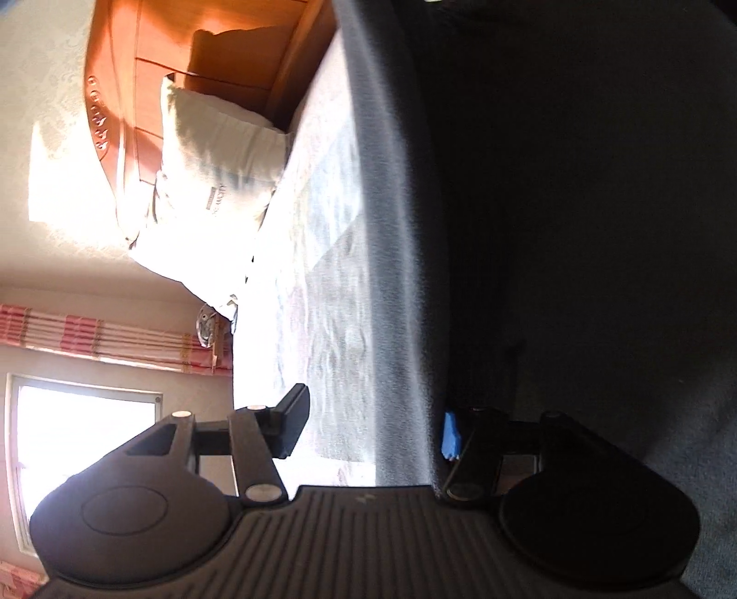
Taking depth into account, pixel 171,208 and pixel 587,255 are 35 inches apart.
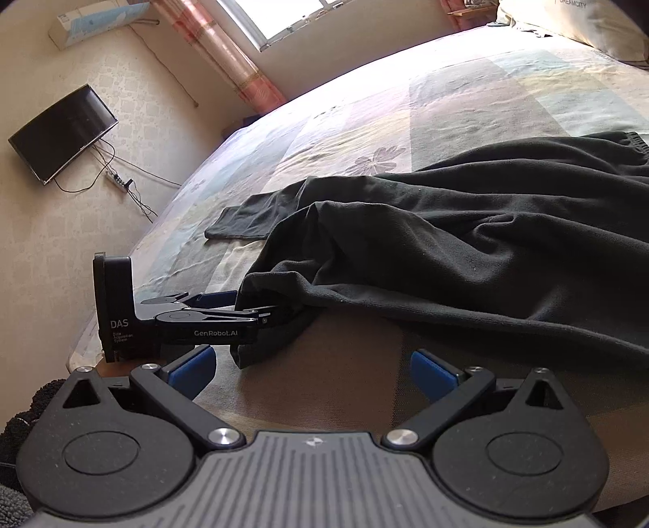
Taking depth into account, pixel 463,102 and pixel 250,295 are 20 inches apart.
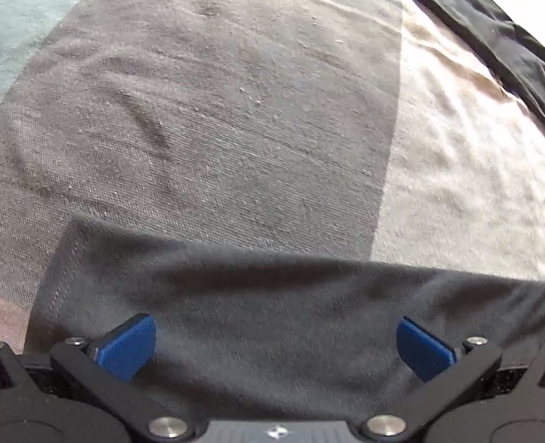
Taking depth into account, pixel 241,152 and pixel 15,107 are 6 inches apart.
